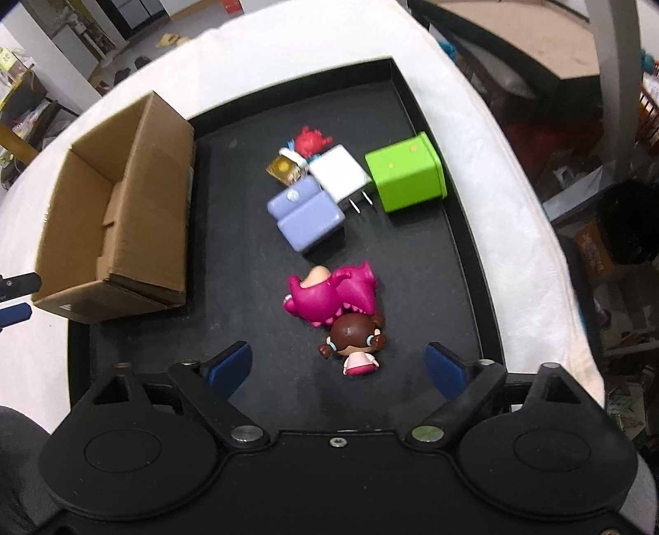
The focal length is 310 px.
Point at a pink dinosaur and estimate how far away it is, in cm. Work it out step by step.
Pixel: (319, 298)
Edges: (283, 302), (376, 287)
Apparent size = √((376 - 283)² + (302 - 287)²) = 94 px
True size ≈ 6.2 cm
Distance from the camera = focal length · true size / apparent size = 310 · 6.2 / 94 = 20.4 cm
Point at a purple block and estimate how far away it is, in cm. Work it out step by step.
Pixel: (319, 216)
Edges: (287, 239), (336, 204)
Apparent size = √((336 - 287)² + (239 - 204)²) = 60 px
True size ≈ 4.0 cm
Distance from the camera = focal length · true size / apparent size = 310 · 4.0 / 60 = 20.7 cm
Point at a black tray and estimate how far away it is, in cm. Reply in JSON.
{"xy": [433, 294], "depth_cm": 20.8}
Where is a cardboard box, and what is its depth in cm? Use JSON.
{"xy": [111, 257], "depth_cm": 16.1}
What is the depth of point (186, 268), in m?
0.253
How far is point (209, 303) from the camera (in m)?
0.238
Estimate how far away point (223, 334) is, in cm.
22.8
